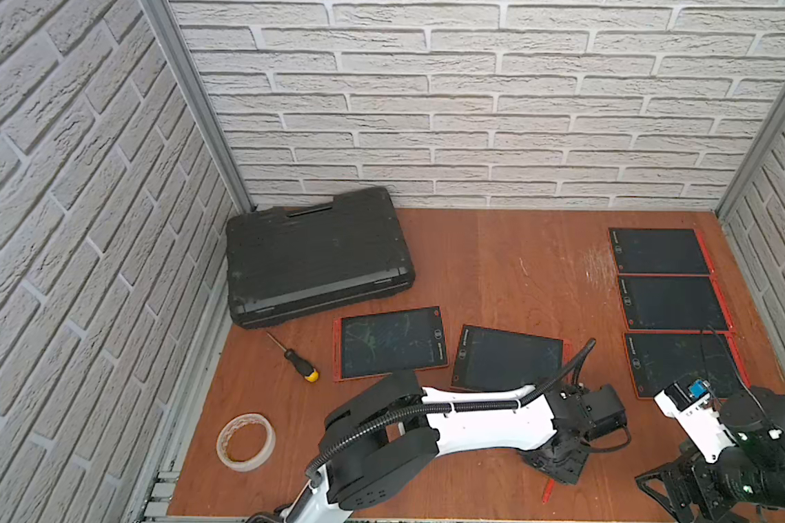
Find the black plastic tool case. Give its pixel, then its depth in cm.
(350, 247), 108.0 cm
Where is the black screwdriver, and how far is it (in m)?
(311, 375), 0.933 m
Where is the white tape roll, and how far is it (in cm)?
(236, 421), 87.9 cm
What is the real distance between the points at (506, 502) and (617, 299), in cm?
47.7
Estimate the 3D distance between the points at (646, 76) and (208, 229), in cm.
98.0
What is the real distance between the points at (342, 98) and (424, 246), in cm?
35.6
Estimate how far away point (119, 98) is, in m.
0.799
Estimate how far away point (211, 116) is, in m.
1.040
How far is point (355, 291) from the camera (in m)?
1.006
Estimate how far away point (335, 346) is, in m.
0.990
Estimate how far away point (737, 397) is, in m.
0.513
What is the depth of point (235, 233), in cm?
110.0
